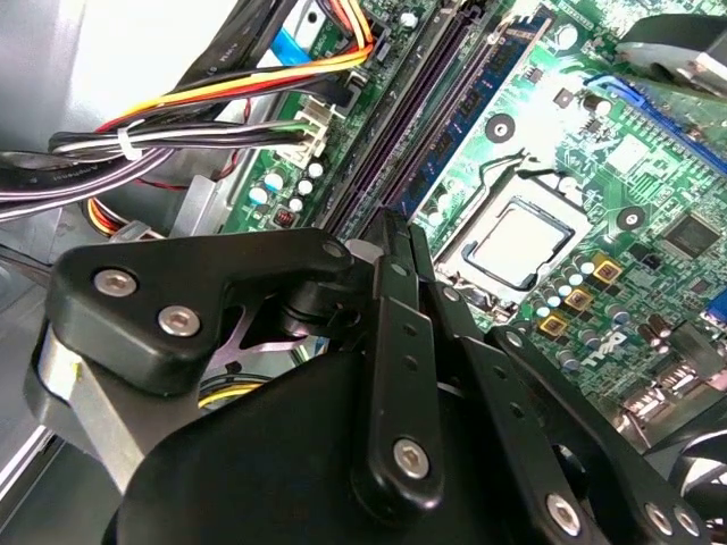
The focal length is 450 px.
Please report the distance between the lens and point (416, 487). Roughly is fine. approx. 6 centimetres
Tell me how far into the scene point (604, 521) sits, measured from the camera. Roughly is fine. approx. 8 centimetres
Point (700, 327) or point (615, 39), farther from camera? point (700, 327)
the depth at point (350, 137)? Roughly is fine. approx. 18 centimetres
Tell me how far it is between point (604, 521) and point (416, 487). Roughly is fine. approx. 5 centimetres
Tell me how far into the scene point (74, 22) sits, measured from the camera. Roughly is fine. approx. 18 centimetres
How far from point (365, 516) is point (74, 22)? Roughly is fine. approx. 22 centimetres
what is distance of point (365, 516) to the camera
Roughly is fine. approx. 6 centimetres
